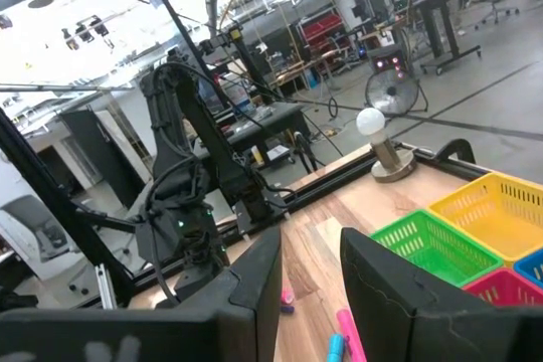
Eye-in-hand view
Input: Does the right half of the photo contain less or more of the red basket at 503,288 than the left half?
Output: More.
Input: Compared with the left side of the image, does the right side show more or less of the red basket at 503,288?
Output: More.
